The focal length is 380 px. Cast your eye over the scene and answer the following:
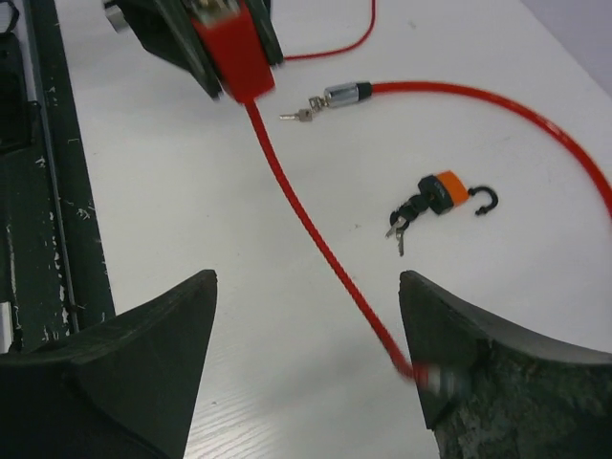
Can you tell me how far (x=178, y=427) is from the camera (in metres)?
0.108

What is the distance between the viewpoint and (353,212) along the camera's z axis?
0.426 metres

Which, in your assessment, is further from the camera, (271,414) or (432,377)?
(271,414)

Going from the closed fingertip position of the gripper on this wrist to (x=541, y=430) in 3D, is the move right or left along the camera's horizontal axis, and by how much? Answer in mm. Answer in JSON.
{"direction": "right", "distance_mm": 40}

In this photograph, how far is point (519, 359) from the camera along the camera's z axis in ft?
0.213

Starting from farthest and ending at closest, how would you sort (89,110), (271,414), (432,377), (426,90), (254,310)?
1. (426,90)
2. (89,110)
3. (254,310)
4. (271,414)
5. (432,377)

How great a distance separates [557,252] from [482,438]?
421 mm

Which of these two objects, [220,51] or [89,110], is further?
[89,110]

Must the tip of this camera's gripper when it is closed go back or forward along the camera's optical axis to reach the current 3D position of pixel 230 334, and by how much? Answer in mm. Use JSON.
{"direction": "forward", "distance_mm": 213}

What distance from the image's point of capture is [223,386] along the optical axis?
0.343m

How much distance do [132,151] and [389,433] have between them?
1.353 ft

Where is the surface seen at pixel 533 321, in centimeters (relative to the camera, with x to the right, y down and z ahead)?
(23.3, 9.2, 38.6)

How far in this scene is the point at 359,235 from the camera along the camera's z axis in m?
0.415

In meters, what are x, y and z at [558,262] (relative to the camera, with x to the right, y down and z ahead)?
(0.280, 0.032, 0.416)

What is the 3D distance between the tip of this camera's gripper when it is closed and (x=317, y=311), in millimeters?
235

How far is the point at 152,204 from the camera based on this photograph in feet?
1.367

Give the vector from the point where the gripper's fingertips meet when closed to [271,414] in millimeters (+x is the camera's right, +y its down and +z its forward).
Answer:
(-34, 144, 186)

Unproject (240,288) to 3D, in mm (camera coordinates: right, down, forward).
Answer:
(-70, 56, 382)

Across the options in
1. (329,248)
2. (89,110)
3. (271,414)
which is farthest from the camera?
(89,110)

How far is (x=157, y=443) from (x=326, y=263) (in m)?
0.311

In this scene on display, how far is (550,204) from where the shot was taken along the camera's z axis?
44.8 cm

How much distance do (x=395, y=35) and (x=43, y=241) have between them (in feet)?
1.760

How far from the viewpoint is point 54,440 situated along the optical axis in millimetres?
61

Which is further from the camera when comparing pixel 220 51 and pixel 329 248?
pixel 329 248

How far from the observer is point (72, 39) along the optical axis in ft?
1.694

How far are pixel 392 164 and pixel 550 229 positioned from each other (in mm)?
198

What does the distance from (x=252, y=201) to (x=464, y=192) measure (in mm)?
240
